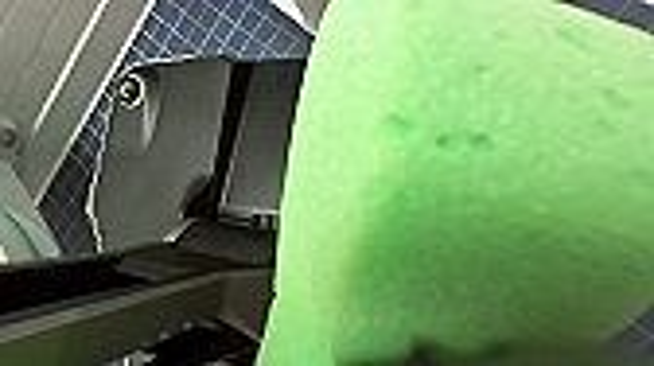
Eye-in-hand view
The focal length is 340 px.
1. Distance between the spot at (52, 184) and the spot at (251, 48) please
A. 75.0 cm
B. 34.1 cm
A
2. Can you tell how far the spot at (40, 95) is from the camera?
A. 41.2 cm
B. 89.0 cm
B
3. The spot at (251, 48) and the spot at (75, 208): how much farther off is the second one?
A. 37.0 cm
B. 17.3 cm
B
